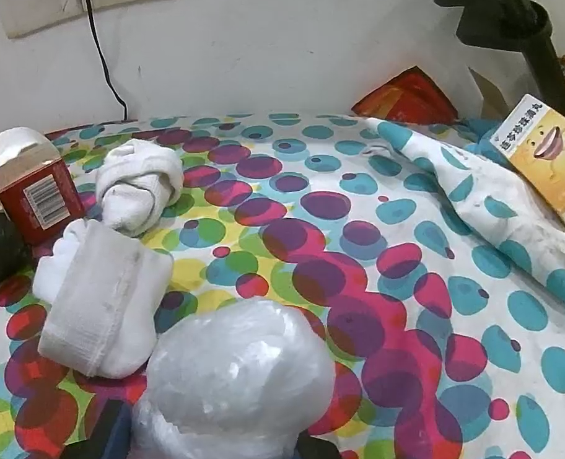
Of the table at (x=509, y=388) and the small red carton at (x=38, y=196), the one farther from the camera is the small red carton.
In camera coordinates, the spot at pixel (x=52, y=95) has a depth of 30.5 centimeters.
The image puts the spot at pixel (x=213, y=102) at a depth of 32.3 centimeters.
In camera coordinates, the spot at pixel (x=36, y=265) has a depth of 17.9 centimeters.
The distance from the camera to the spot at pixel (x=318, y=312) exceeds that to the spot at pixel (x=137, y=349) by 3.6 centimeters.
The spot at pixel (x=383, y=173) lies at roughly 24.3 centimeters from the camera.
The distance from the camera to the spot at pixel (x=118, y=25) is 27.2 centimeters.
